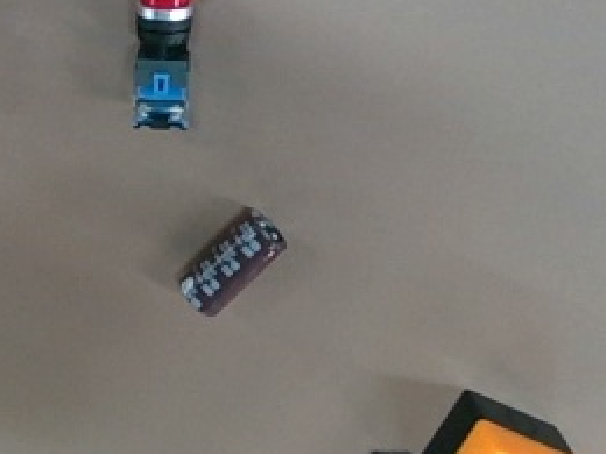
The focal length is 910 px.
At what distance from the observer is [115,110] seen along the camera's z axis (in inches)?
19.53

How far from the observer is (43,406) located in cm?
57.0

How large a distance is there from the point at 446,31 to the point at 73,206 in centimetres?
23.2

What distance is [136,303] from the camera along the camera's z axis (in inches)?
21.55

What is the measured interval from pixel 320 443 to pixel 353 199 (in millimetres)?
171

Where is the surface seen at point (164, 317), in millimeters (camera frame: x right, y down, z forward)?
(-86, 55, 553)

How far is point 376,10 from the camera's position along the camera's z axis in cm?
49.1

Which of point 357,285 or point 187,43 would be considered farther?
point 357,285

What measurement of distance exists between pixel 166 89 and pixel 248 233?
0.101 meters

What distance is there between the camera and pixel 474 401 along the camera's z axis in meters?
0.592

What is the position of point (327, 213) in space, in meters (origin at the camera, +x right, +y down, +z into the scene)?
(0.013, -0.009, 0.537)

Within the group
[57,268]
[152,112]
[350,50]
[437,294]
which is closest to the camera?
[152,112]

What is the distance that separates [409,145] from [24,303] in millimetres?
248

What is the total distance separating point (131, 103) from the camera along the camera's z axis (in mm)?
495

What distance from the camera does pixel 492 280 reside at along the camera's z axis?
568 millimetres

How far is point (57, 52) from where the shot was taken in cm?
47.8

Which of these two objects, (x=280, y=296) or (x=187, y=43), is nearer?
(x=187, y=43)

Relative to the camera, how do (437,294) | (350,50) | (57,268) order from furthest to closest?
(437,294) > (57,268) > (350,50)

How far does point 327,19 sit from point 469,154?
0.115 metres

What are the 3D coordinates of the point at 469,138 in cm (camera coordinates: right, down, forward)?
(9.3, -5.1, 52.9)

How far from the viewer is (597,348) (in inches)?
23.48

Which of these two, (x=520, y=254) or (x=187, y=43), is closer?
(x=187, y=43)

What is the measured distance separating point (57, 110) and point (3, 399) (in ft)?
0.647
